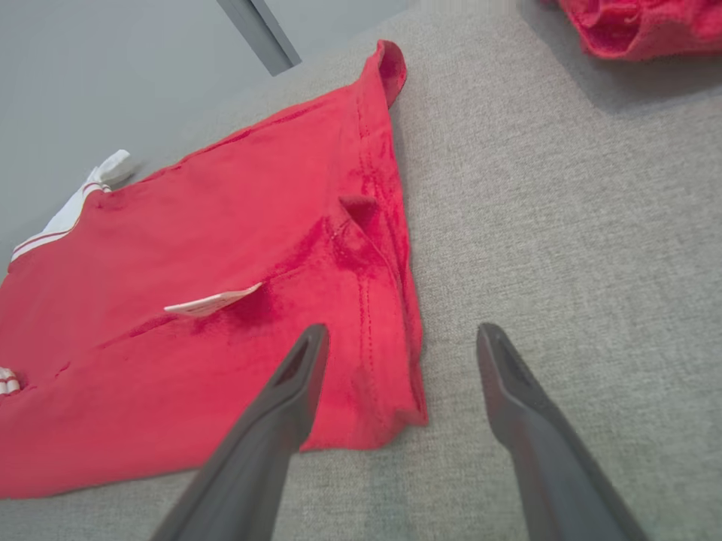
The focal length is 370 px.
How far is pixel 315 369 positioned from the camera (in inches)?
3.57

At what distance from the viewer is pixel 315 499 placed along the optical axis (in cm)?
12.4

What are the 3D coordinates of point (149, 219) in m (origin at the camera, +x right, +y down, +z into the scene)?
(-0.147, -0.035, 0.277)

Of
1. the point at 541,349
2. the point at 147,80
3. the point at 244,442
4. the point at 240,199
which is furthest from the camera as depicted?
the point at 147,80

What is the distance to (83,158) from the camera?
2.801ft

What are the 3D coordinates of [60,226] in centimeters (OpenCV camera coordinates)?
(-26.5, -3.8, 35.1)

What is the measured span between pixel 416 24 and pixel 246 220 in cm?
19.4

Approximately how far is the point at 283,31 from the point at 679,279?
704 millimetres

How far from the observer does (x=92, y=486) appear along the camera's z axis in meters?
0.181

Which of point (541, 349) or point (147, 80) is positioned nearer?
point (541, 349)

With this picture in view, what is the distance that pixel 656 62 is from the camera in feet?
0.495

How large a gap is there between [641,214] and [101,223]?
0.351 meters

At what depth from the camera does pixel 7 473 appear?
20.3 cm

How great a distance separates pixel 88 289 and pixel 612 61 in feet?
1.097

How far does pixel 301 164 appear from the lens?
0.749 feet

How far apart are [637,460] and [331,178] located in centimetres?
15.6

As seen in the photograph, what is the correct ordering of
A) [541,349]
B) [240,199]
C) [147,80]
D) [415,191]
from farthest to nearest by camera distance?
[147,80], [240,199], [415,191], [541,349]

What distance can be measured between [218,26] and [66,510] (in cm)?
69.2

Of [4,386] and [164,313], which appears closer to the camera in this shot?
[164,313]

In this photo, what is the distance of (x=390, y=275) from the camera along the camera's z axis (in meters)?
0.142

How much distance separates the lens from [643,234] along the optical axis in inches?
4.60

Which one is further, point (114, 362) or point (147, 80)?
point (147, 80)

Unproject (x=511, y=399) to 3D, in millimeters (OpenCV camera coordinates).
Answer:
(31, 27, 73)
